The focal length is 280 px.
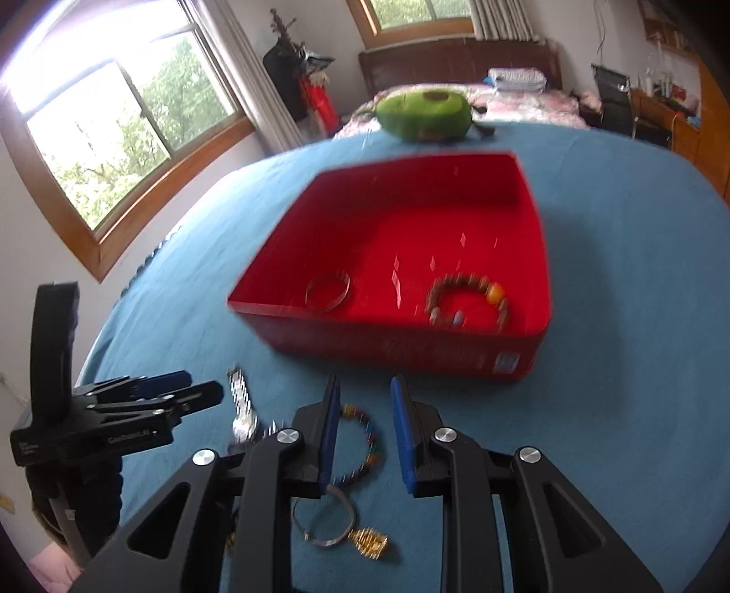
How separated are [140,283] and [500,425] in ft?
2.431

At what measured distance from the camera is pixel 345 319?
0.172 m

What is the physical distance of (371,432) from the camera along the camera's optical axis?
0.618ft

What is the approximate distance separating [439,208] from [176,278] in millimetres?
477

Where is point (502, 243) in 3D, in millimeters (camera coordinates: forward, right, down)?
(254, 140, -69)

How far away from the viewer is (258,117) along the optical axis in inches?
58.89

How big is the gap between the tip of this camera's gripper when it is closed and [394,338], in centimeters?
5.0

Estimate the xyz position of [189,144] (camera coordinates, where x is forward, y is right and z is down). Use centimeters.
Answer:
(124.8, -107.5, -102.8)

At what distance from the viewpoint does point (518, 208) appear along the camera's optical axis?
271 millimetres

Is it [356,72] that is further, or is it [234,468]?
[356,72]

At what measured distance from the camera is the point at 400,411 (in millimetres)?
91

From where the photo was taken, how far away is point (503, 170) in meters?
0.254

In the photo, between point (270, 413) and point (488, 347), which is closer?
point (488, 347)

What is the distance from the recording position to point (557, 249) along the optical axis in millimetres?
226

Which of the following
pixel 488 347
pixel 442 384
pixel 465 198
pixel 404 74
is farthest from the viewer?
pixel 404 74

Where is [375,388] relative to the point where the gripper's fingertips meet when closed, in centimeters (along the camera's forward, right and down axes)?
(8.1, 0.7, 2.3)

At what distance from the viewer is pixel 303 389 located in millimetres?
230

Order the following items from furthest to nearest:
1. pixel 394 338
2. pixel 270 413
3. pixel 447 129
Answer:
pixel 447 129 > pixel 270 413 > pixel 394 338

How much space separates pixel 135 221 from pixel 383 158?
1.337 metres

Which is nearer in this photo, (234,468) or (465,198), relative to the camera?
(234,468)

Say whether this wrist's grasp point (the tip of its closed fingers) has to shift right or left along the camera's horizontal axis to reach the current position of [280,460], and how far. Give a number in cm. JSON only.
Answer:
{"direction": "left", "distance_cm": 2.4}

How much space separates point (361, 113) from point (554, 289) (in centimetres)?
47.6

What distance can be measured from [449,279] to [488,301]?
0.040 m

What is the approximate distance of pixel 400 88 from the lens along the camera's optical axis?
1.825m

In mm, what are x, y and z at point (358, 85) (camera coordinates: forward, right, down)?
(2004, -52, -2128)

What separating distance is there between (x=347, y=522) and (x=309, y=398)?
0.106m

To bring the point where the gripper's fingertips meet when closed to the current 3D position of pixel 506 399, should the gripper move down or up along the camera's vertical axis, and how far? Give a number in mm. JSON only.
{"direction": "down", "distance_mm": 25}
